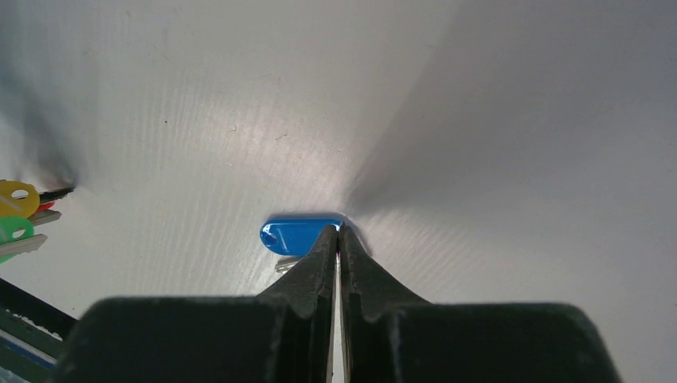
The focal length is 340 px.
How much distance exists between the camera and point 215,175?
6.64 inches

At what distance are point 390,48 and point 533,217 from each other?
88 millimetres

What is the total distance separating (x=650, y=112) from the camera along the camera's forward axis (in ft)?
0.365

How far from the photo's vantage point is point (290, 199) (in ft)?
0.540

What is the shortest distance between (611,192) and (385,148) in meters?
0.086

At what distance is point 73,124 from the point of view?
0.176m

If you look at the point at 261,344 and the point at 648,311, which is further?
the point at 648,311

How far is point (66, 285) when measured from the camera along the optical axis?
256mm

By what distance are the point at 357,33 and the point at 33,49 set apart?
15.5 cm

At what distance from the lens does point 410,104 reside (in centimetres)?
12.9

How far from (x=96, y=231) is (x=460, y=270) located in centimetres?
21.8

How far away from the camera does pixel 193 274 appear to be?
211mm

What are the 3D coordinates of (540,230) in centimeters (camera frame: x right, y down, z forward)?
(8.2, 1.6, 14.1)

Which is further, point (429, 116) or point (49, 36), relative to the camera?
point (49, 36)

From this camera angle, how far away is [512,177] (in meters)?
0.133

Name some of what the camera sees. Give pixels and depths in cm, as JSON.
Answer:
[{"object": "blue key", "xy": [292, 237], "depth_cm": 16.9}]

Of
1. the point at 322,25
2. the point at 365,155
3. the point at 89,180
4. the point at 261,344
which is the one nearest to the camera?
the point at 261,344

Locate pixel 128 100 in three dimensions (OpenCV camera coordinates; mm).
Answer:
(-100, -43, 160)
